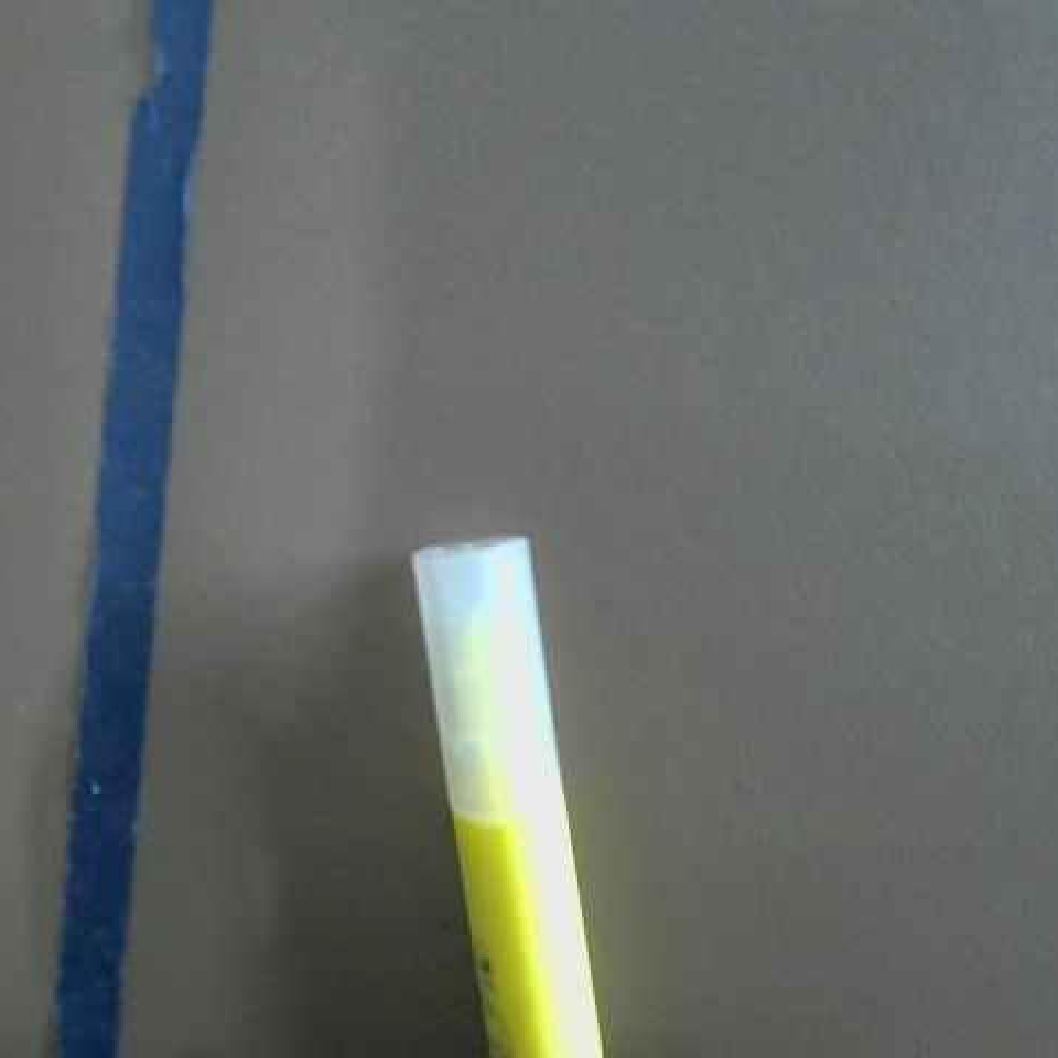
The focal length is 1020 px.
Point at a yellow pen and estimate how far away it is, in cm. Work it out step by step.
Location: (474, 585)
Edge pixels: (453, 810), (562, 794)
Size in the image = √((562 - 453)² + (810 - 794)²) = 110 px
Physical size ≈ 1.5 cm
Distance from the camera = focal length · physical size / size in the image = 1020 · 1.5 / 110 = 13.9 cm
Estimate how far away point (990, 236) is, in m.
0.137
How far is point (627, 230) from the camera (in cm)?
13.9
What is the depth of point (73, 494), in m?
0.146
